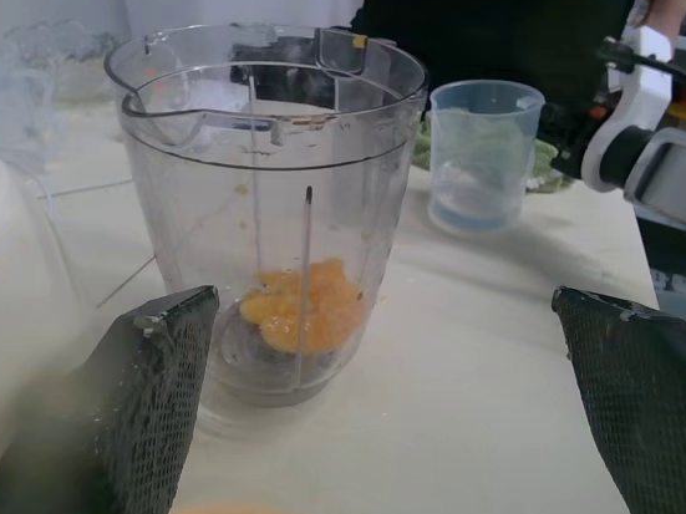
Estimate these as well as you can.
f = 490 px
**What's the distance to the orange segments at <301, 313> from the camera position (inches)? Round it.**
about 9 inches

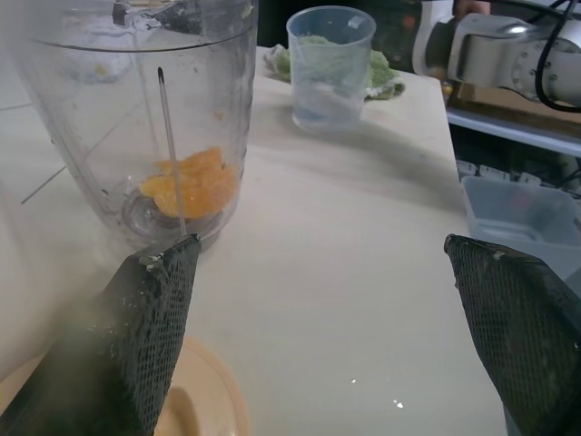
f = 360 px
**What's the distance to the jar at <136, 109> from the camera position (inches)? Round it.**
about 7 inches

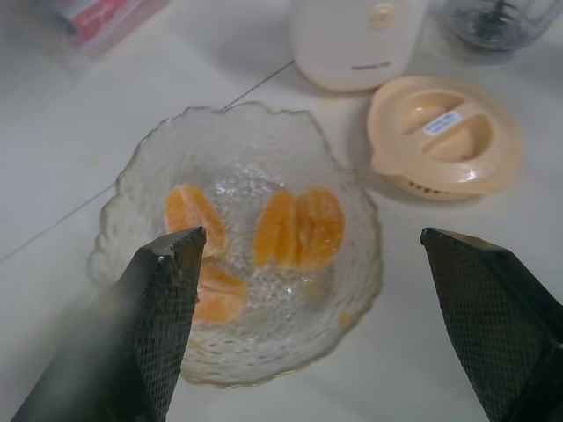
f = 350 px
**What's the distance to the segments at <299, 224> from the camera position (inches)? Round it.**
about 10 inches

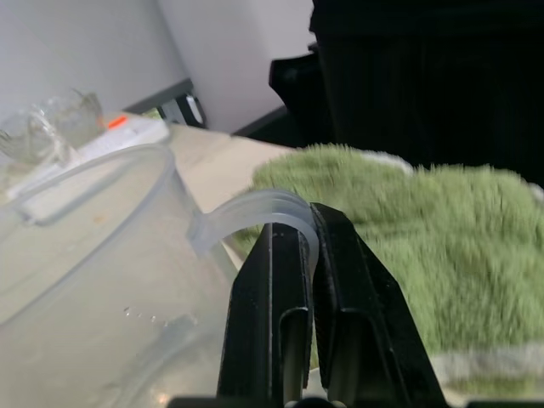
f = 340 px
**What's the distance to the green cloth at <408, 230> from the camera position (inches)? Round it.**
about 5 inches

